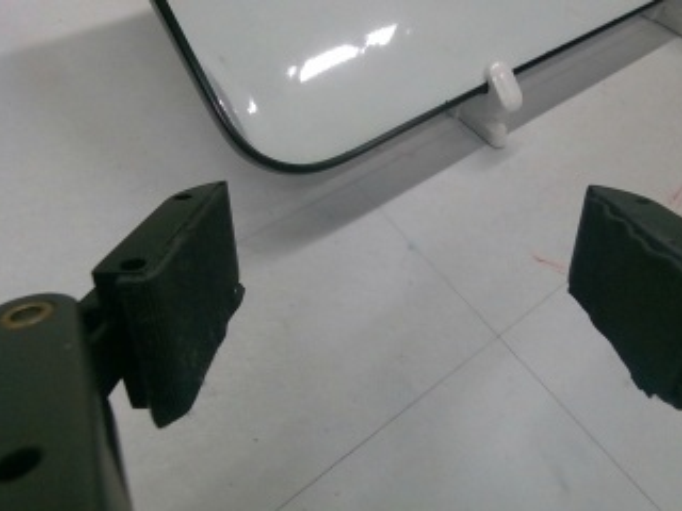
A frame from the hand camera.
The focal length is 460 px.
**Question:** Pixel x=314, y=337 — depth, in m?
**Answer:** 0.167 meters

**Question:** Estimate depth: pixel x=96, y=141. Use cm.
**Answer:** 22.6 centimeters

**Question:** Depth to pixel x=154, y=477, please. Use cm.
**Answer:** 14.2 centimeters

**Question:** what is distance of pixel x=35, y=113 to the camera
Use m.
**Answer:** 0.236 meters

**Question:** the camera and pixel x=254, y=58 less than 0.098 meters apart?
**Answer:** no

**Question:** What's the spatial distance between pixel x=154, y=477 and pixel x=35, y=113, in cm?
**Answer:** 19.1 centimeters

